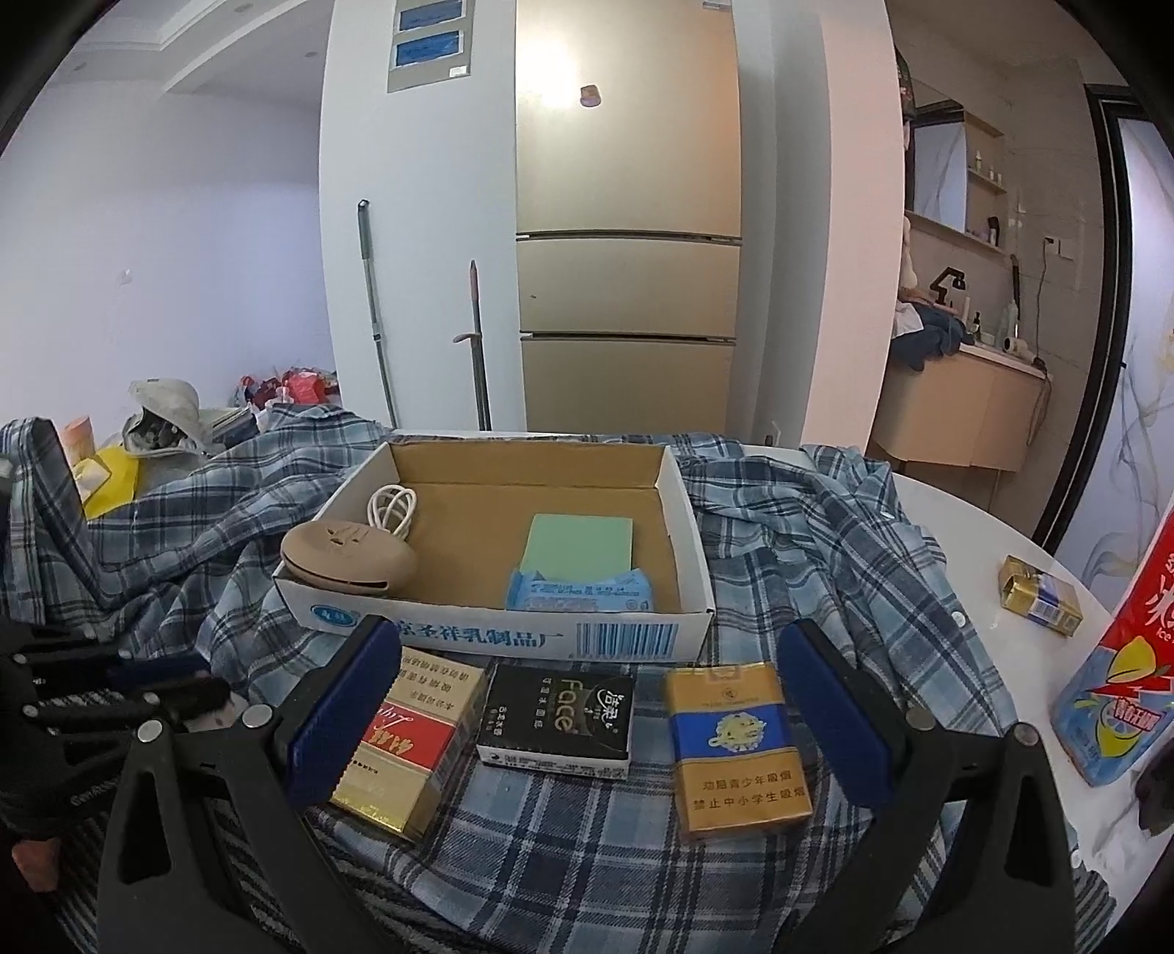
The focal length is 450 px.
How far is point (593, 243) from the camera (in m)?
0.92
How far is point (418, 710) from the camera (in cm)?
17.0
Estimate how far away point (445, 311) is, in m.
1.51
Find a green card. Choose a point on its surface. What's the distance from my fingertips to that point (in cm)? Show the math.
Where the fingertips would meet: at (588, 614), depth ~ 12.9 cm
Green card: at (569, 548), depth ~ 29.2 cm
Ahead = object depth - fingertip depth = 29.2 - 12.9 = 16.3 cm
Right of the fingertips ~ -1.2 cm
Down from the fingertips ~ 0.1 cm
Distance = sqrt(ahead**2 + right**2 + down**2) = sqrt(16.3**2 + (-1.2)**2 + 0.1**2) = 16.3 cm
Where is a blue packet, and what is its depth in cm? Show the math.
Location: (629, 591)
Edges: (507, 592), (651, 590)
Size in the image = sqrt((651 - 507)**2 + (592 - 590)**2) = 144 px
Real size ~ 7.6 cm
Distance from the camera = focal length * real size / size in the image = 450 * 7.6 / 144 = 23.8 cm
